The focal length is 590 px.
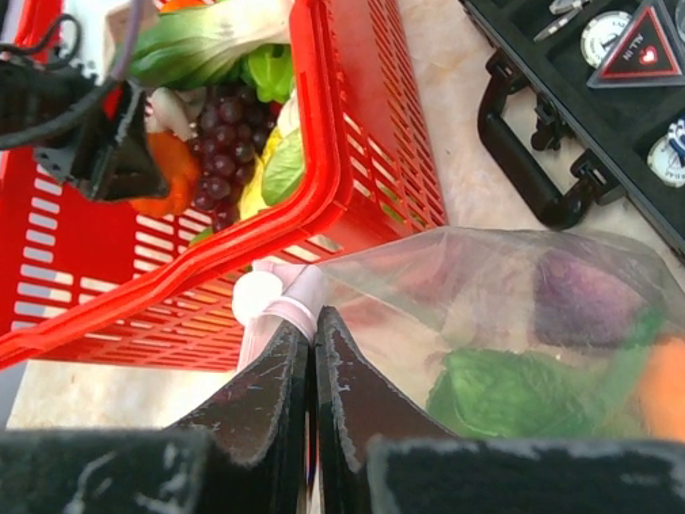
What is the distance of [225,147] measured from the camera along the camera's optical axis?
518 millimetres

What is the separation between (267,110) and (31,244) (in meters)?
0.230

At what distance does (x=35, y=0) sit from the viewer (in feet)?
1.777

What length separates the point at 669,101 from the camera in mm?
370

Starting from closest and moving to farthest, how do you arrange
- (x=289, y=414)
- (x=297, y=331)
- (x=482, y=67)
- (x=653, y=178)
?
1. (x=289, y=414)
2. (x=297, y=331)
3. (x=653, y=178)
4. (x=482, y=67)

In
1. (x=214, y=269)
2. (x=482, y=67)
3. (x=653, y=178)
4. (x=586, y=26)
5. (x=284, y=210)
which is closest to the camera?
(x=284, y=210)

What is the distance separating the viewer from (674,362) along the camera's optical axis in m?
0.304

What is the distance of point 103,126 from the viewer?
16.73 inches

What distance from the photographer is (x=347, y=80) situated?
0.317 metres

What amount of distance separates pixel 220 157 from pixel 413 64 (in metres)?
0.210

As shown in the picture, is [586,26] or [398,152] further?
[586,26]

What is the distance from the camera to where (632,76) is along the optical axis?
0.392 meters

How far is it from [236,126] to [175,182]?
74 mm

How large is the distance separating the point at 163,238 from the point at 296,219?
0.343 m

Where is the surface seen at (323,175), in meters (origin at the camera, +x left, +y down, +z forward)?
(0.009, -0.036, 0.257)

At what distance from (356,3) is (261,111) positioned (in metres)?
0.157

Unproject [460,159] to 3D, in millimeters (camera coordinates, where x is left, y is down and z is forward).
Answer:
(-101, -84, 504)

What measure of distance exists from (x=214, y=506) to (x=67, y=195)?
51.3 cm

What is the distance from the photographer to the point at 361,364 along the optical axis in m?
0.106

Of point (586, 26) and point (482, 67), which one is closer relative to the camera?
point (586, 26)

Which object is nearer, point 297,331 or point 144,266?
point 297,331

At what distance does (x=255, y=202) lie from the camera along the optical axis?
50.5 cm

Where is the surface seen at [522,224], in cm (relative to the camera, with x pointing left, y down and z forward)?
(-13.8, -2.5, 45.1)
